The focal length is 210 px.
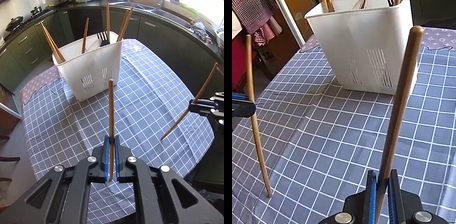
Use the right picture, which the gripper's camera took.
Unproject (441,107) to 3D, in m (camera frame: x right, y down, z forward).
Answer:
(0.146, -0.009, 0.284)

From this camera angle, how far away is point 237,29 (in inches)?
45.09

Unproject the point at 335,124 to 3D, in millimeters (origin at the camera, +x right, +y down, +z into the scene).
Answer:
(-15, 20, 337)

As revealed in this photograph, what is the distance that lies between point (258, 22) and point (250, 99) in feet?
4.099

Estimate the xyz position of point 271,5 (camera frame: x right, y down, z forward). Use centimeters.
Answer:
(-50.2, -70.1, 117.2)

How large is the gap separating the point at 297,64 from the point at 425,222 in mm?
505

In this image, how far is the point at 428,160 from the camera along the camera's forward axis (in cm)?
24.1

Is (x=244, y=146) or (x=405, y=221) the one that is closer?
(x=405, y=221)

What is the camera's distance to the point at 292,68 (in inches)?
20.00

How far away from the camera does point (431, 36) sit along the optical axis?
1.334 feet

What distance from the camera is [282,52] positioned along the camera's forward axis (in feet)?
4.944

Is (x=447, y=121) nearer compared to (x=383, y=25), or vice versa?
(x=383, y=25)

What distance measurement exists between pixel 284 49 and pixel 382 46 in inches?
54.27

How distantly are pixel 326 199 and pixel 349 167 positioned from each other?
0.184 ft

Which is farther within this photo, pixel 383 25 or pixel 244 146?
pixel 244 146

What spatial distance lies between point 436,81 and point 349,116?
6.27 inches

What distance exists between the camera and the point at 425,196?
0.214 metres

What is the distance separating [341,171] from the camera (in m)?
0.278

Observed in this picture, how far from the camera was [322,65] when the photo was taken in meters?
0.464

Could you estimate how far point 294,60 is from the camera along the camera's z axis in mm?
535

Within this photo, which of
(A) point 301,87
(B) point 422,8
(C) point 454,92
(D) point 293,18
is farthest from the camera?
(B) point 422,8

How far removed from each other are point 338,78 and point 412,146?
17.7cm

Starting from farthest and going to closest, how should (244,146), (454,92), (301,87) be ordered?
(301,87)
(244,146)
(454,92)
